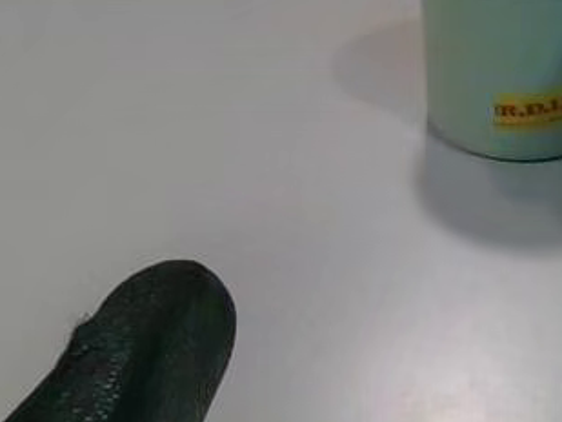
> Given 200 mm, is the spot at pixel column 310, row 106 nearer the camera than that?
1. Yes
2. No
2
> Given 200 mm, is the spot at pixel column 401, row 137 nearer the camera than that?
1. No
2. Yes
1
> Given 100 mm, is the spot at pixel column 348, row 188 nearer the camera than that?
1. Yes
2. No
2
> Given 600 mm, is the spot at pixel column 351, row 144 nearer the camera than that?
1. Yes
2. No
1
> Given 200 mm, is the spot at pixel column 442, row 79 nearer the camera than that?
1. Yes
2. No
2
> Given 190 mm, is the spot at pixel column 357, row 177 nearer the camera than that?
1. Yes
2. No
2
